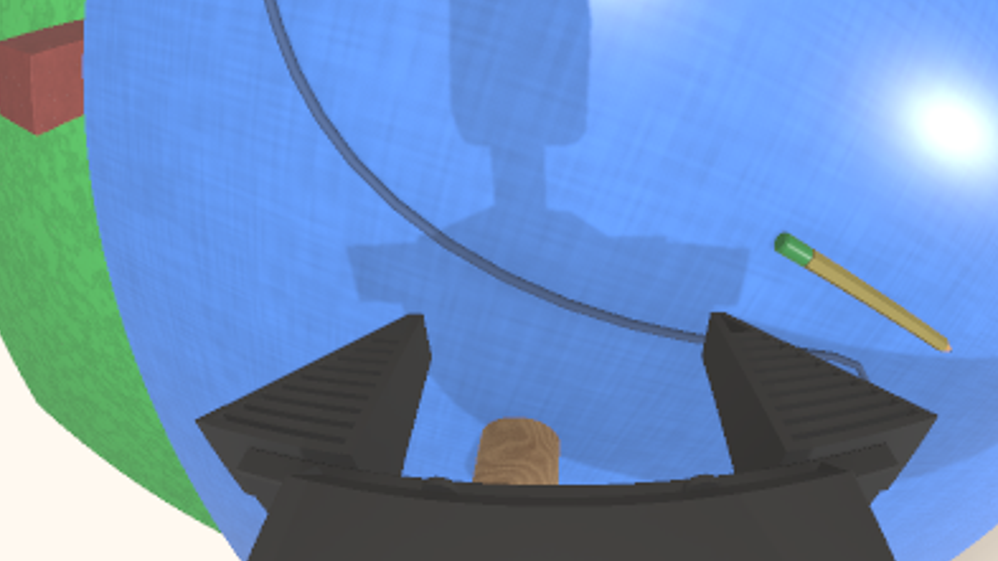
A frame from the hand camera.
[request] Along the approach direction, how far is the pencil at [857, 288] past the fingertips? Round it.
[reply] 4 centimetres or so.
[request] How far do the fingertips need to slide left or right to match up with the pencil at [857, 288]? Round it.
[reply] Roughly 11 centimetres right.
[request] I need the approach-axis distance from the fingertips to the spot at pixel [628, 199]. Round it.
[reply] 5 centimetres in the pointing direction.
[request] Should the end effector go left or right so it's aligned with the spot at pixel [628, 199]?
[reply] Should be right.
